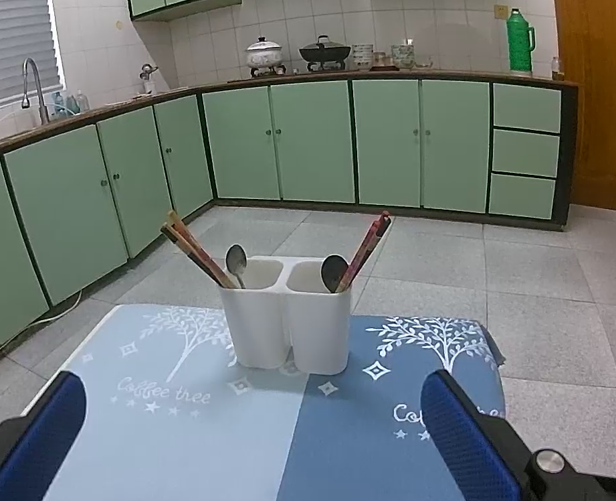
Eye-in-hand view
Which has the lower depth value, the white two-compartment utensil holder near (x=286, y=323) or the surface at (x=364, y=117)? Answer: the white two-compartment utensil holder near (x=286, y=323)
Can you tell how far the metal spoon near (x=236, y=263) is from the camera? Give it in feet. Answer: about 1.6 feet
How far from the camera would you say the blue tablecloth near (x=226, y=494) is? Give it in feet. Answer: about 1.1 feet
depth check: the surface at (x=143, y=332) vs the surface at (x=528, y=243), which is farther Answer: the surface at (x=528, y=243)
